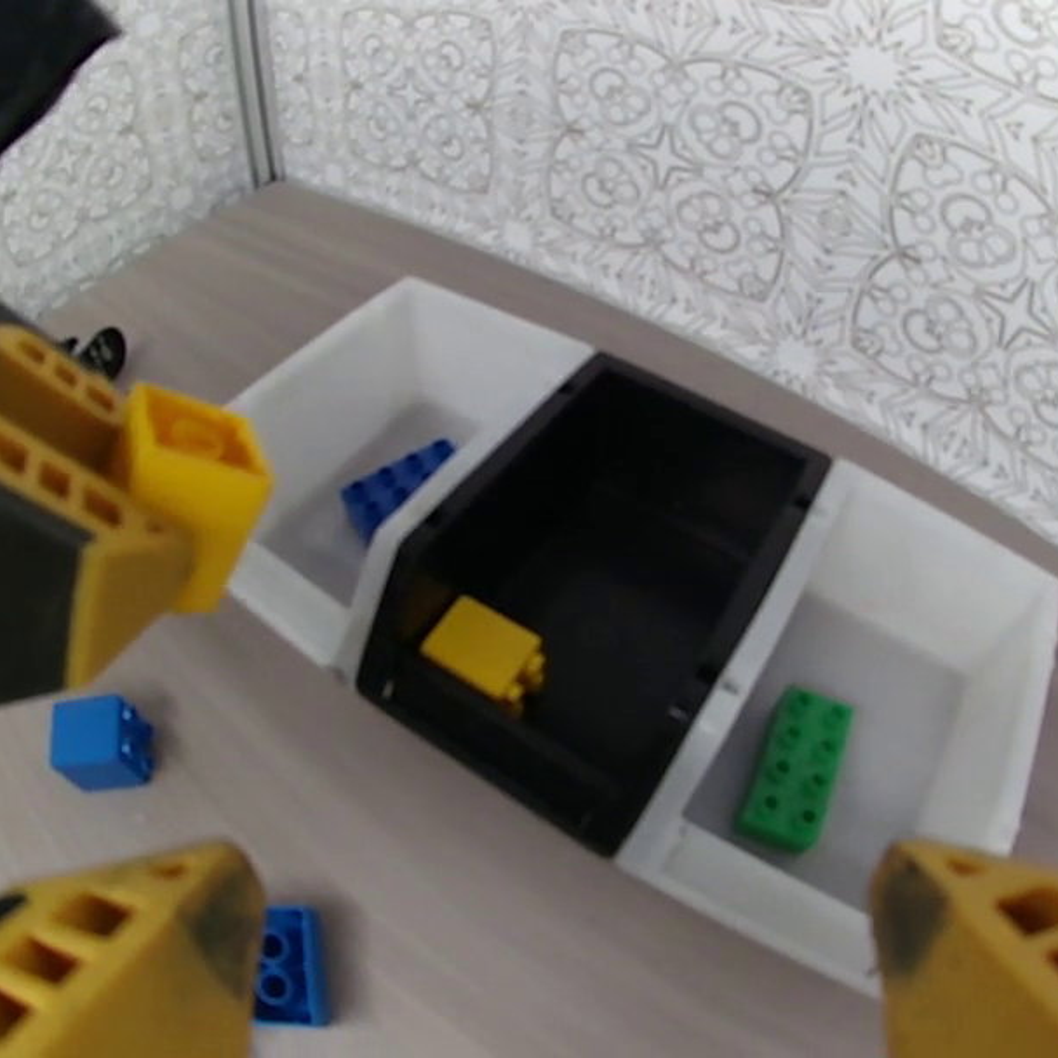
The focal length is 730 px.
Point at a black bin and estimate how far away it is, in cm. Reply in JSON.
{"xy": [632, 519], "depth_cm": 36.8}
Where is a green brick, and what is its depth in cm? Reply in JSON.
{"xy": [801, 763], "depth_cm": 26.9}
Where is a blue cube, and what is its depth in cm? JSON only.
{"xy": [100, 736], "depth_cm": 24.6}
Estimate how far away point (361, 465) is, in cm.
38.7
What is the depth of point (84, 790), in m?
0.256
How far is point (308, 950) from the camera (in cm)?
21.3
